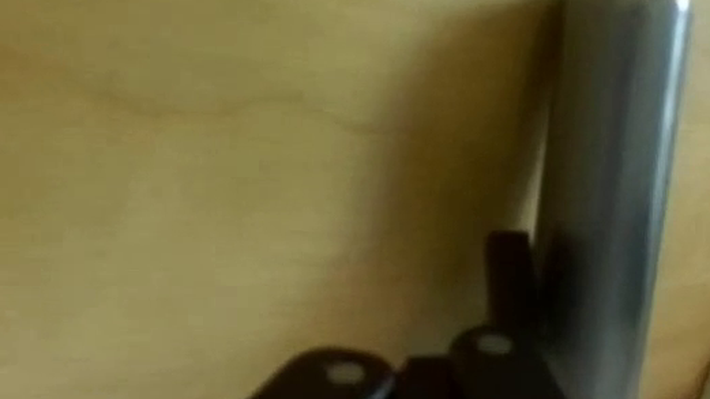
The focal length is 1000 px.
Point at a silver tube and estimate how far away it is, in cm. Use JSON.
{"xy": [627, 27], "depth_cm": 15.6}
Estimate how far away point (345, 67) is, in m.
0.144
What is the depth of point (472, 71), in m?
0.162
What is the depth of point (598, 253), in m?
0.158
